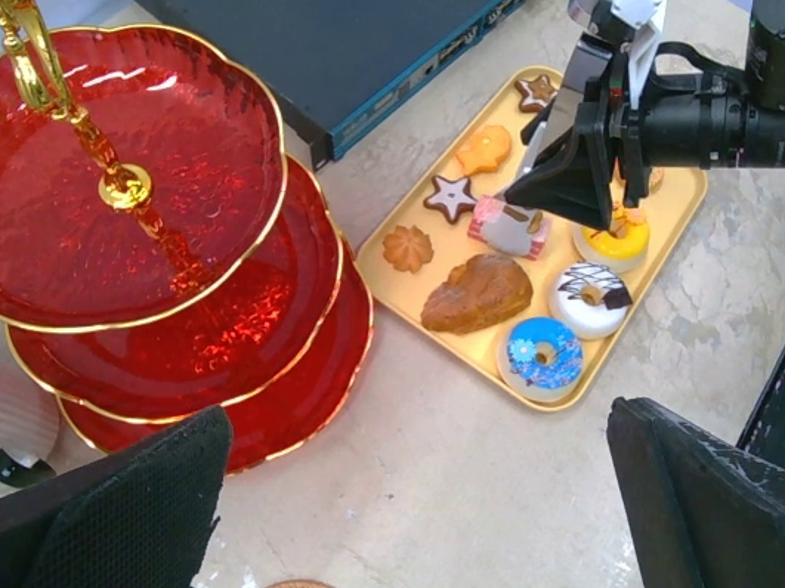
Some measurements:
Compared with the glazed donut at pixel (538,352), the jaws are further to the left in the image.
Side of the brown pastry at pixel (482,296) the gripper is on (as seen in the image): left
